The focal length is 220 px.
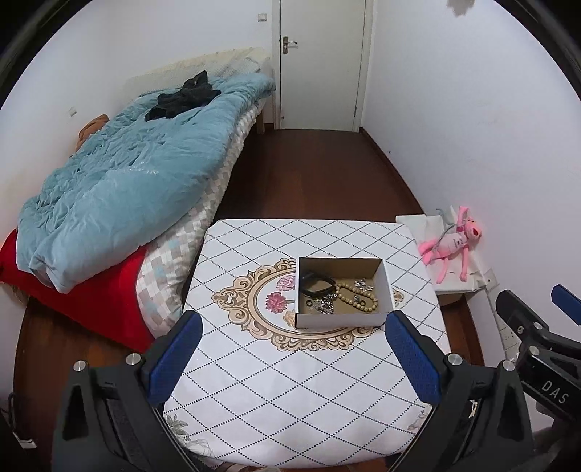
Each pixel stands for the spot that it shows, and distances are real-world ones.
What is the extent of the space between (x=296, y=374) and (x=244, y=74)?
2067 millimetres

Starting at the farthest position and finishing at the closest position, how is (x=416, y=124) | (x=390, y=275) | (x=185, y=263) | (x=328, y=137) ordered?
(x=328, y=137)
(x=416, y=124)
(x=185, y=263)
(x=390, y=275)

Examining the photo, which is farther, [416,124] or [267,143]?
[267,143]

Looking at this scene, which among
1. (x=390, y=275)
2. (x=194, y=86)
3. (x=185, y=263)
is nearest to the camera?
(x=390, y=275)

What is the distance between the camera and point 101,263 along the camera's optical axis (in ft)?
1.193

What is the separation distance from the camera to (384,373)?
1.131 ft

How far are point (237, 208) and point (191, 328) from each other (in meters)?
1.283

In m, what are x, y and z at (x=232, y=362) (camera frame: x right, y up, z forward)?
(-0.109, -0.212, 0.362)

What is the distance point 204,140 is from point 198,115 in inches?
15.50

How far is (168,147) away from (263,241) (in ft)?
1.429

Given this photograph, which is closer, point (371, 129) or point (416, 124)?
point (416, 124)

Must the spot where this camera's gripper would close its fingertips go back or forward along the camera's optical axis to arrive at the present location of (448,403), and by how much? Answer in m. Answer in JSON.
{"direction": "back", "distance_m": 0.088}

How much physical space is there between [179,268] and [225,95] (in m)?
1.153

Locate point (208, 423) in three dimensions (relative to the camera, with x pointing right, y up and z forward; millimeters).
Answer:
(-146, -310, 279)

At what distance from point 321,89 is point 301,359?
2319mm

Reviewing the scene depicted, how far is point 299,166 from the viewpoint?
1.658 m

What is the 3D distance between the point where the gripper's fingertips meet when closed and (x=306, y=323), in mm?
282

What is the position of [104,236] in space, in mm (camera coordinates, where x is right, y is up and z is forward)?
(-408, 23, 356)

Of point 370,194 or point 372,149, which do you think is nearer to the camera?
point 370,194

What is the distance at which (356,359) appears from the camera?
368mm

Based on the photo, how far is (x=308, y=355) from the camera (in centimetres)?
37.5

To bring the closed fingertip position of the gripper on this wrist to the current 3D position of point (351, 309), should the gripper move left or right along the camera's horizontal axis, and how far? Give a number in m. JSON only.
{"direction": "right", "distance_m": 0.122}

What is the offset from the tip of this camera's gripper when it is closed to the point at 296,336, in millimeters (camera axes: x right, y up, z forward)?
(8, -134, 270)

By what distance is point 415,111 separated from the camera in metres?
1.094

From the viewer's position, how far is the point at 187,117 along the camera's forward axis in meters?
1.043

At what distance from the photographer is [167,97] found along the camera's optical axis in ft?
3.665

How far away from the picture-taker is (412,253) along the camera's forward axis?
1.739 feet
